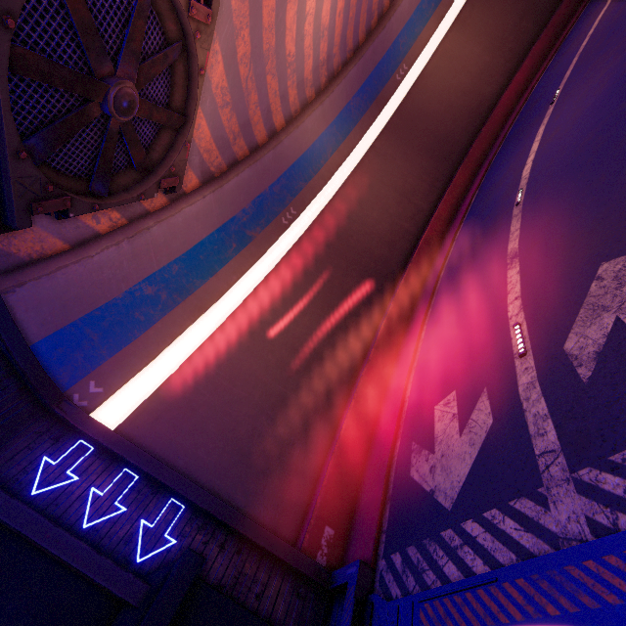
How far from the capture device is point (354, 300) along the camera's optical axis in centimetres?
1705

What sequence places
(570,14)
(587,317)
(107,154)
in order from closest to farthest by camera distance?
(587,317)
(107,154)
(570,14)

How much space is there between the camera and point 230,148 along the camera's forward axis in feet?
46.4

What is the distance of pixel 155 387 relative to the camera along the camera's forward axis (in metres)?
11.0

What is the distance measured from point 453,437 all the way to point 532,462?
2455mm

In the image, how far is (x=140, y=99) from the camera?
7.90 m

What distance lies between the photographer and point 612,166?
823cm

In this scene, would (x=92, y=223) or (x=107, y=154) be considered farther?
(x=92, y=223)

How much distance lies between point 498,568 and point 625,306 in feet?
16.0

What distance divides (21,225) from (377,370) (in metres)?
12.7

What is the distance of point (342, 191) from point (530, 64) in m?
18.9

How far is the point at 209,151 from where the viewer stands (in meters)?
13.0

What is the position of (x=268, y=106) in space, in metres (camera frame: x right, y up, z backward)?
(-2.18, 10.13, -15.33)

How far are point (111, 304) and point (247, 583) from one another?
8.88 meters

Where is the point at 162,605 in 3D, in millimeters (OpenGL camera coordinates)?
(-3026, -5904, -6309)

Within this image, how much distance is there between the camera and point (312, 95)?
18.5m

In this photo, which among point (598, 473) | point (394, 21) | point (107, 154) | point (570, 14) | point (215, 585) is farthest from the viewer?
point (570, 14)

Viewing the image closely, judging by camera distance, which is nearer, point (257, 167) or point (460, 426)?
point (460, 426)

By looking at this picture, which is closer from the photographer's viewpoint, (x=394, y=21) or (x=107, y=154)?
(x=107, y=154)

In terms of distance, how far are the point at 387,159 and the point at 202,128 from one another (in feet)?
49.0

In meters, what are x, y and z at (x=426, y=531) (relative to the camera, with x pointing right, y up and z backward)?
(2.45, -4.71, -6.74)

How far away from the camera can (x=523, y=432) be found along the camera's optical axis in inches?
233

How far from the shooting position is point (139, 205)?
10828 millimetres
